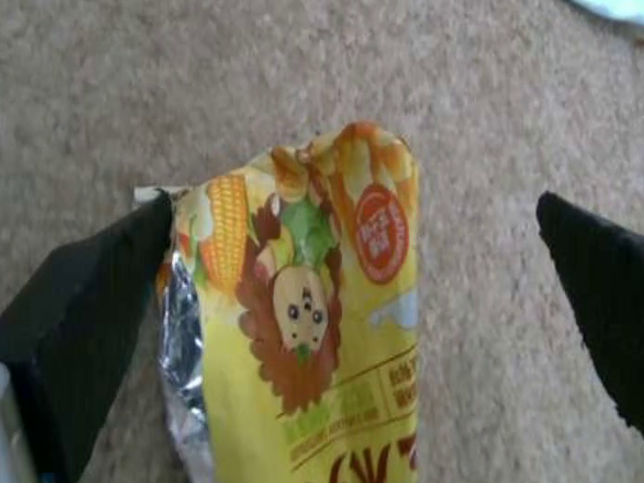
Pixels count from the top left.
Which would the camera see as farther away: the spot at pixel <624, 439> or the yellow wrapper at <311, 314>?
The farther one is the spot at pixel <624, 439>.
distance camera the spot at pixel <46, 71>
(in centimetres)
Approximately 11.9 cm.
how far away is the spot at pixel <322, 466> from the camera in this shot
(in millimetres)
That's 119 mm.
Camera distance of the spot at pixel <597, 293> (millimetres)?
About 104 mm from the camera.
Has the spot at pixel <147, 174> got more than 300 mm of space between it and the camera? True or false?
false
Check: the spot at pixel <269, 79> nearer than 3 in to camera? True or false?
false
